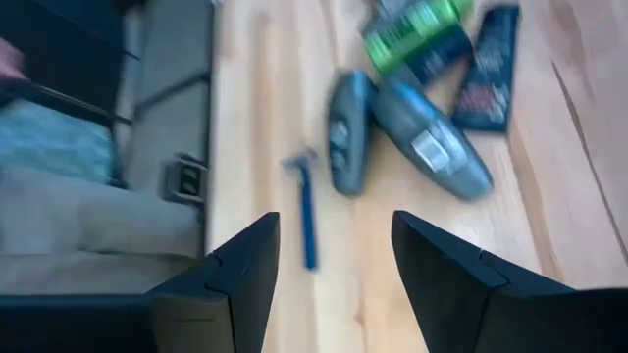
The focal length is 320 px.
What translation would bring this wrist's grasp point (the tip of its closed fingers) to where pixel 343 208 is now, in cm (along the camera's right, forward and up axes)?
(1.9, 19.2, -1.3)

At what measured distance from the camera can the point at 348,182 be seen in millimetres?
282

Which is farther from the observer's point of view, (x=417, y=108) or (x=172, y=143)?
(x=172, y=143)

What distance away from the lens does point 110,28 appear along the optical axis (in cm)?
229.1

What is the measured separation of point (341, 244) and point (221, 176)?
184 millimetres

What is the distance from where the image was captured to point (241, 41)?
0.442m

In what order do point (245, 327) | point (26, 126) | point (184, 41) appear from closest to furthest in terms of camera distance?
1. point (245, 327)
2. point (26, 126)
3. point (184, 41)

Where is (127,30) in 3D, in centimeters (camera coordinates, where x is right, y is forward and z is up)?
(-140.6, 240.9, 109.7)

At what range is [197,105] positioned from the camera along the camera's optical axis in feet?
6.100

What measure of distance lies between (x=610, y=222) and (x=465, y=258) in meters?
0.207

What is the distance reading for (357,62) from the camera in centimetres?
33.5

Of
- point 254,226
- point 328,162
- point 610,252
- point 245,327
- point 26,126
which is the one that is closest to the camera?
point 245,327

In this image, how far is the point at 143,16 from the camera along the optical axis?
8.335ft

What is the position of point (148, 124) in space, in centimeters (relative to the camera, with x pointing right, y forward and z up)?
(-107.3, 209.2, 33.5)

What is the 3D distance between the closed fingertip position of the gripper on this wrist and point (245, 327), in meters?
0.050

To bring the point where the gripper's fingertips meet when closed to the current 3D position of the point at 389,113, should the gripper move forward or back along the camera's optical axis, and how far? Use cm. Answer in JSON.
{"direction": "forward", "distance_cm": 14.9}

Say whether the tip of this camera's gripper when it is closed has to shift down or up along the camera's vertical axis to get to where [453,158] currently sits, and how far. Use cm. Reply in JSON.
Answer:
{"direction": "up", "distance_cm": 3.1}

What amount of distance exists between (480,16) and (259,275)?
30.7 centimetres

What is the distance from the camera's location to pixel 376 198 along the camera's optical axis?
0.943ft

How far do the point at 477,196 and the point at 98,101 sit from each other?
2.462m

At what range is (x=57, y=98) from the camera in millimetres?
1877

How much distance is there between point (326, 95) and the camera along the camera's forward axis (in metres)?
0.344

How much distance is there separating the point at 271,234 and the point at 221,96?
385 mm

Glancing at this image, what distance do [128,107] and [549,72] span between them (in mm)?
2522

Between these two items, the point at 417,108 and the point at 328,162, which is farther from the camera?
the point at 328,162

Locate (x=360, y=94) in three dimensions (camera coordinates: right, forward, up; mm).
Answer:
(42, 278, 70)

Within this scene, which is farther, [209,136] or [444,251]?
[209,136]
